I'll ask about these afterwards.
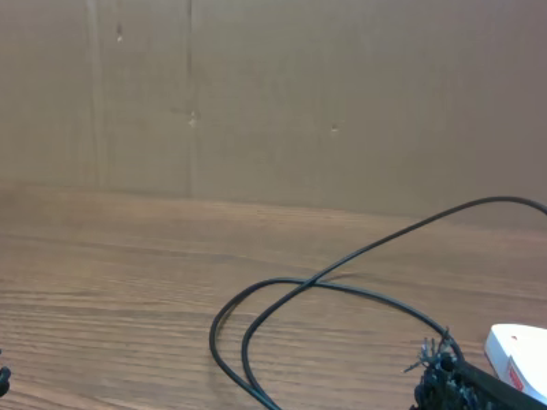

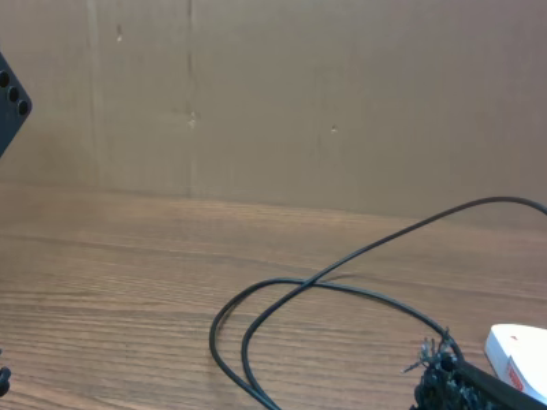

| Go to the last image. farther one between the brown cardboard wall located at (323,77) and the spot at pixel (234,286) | The brown cardboard wall located at (323,77). |
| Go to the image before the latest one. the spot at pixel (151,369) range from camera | 340 millimeters. |
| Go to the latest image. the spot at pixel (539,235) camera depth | 610 millimeters. |
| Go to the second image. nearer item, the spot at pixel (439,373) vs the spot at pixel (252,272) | The spot at pixel (439,373). |
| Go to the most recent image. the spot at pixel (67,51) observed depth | 593 millimeters. |
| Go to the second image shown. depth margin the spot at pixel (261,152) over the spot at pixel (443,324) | 197 millimeters. |
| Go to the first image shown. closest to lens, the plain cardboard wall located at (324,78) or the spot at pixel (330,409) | The spot at pixel (330,409). |
